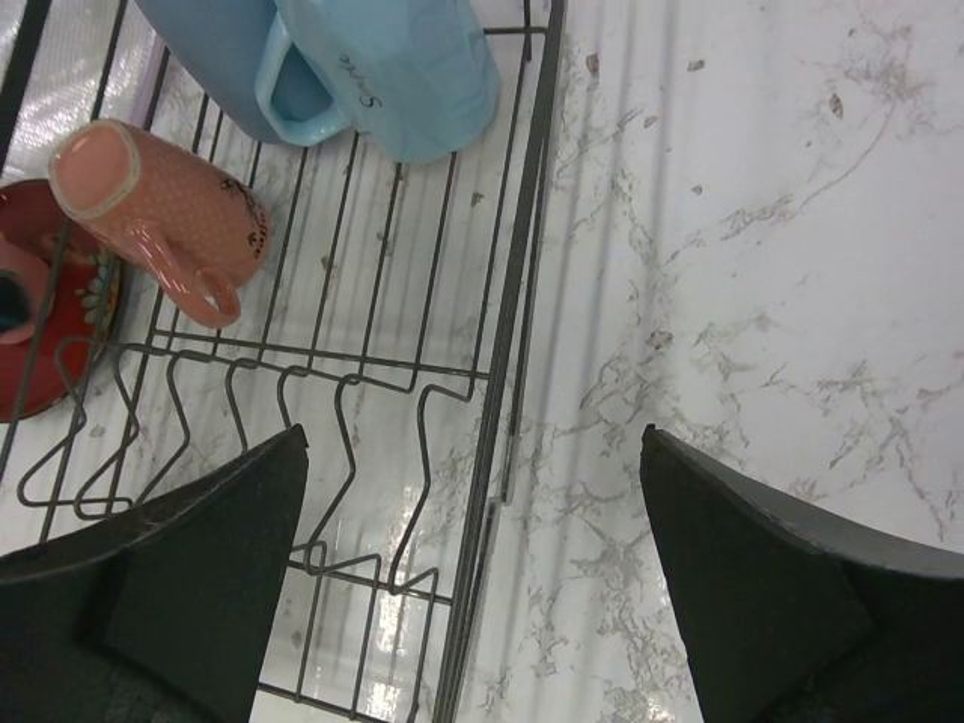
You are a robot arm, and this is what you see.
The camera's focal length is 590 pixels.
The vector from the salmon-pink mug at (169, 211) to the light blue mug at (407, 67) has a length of 12.4 centimetres.
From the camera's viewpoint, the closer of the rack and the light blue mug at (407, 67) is the light blue mug.
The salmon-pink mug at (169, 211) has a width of 6.0 centimetres.
